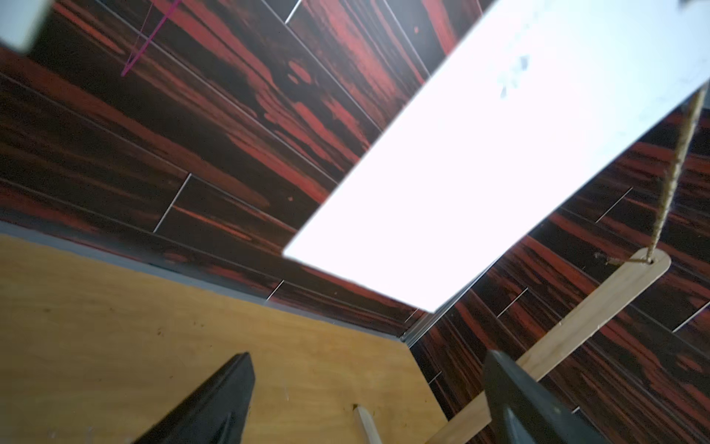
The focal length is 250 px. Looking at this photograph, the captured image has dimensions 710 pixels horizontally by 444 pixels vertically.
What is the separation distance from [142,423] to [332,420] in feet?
0.816

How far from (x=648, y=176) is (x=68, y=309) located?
1.054 m

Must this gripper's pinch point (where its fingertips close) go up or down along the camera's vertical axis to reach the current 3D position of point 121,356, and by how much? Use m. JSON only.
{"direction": "down", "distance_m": 0.085}

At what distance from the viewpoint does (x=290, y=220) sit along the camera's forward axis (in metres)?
0.439

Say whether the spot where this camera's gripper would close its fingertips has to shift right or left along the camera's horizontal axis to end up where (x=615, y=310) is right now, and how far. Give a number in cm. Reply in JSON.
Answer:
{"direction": "right", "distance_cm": 27.9}

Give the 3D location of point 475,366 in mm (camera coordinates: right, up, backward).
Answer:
(301, -357, -672)

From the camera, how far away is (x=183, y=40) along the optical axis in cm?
26.9

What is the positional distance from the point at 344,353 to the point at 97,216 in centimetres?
46.2

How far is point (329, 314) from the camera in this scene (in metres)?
0.620

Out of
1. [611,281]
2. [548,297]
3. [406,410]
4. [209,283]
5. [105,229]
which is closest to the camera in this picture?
[611,281]

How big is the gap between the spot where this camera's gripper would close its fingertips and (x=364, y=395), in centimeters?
46.9

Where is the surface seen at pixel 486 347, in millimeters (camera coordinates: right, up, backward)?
(329, -310, -671)

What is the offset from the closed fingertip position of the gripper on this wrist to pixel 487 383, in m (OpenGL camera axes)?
(0.049, -0.008, -0.003)

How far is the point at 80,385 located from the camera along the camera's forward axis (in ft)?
0.769

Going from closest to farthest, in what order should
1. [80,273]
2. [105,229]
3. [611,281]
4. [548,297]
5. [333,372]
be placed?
1. [611,281]
2. [80,273]
3. [105,229]
4. [333,372]
5. [548,297]

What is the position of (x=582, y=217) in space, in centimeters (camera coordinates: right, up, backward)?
(55.8, 1.7, -63.6)

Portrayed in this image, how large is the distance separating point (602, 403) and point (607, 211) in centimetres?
40.1

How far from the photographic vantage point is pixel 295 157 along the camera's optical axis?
15.01 inches

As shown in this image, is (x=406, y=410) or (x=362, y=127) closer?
(x=362, y=127)

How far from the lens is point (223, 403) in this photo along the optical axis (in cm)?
7.1

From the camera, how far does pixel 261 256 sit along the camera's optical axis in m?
0.458

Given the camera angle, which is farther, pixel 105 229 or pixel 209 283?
pixel 209 283

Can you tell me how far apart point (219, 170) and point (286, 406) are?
33.2 cm

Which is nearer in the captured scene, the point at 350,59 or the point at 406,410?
the point at 350,59

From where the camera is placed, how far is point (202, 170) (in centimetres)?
34.5

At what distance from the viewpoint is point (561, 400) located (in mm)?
538

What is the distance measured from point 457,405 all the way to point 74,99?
2.945 ft
